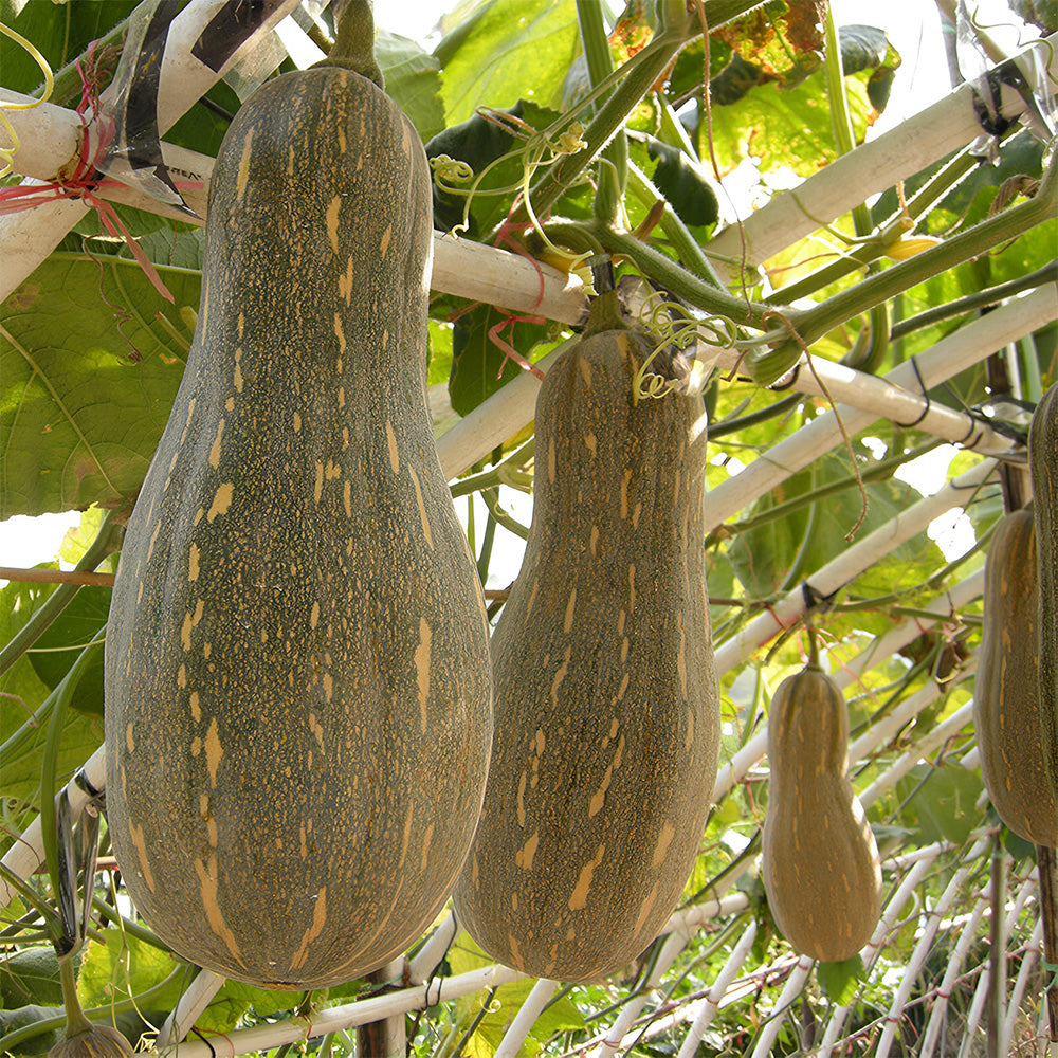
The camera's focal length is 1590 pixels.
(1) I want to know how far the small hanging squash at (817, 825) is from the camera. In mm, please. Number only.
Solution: 1620
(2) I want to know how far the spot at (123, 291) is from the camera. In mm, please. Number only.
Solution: 1131
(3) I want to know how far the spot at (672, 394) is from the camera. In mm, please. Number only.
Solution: 1107
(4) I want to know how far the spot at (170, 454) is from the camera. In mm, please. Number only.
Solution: 924
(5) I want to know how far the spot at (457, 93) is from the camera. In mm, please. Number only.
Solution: 1468
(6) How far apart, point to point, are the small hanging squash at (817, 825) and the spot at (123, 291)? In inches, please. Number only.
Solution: 35.3
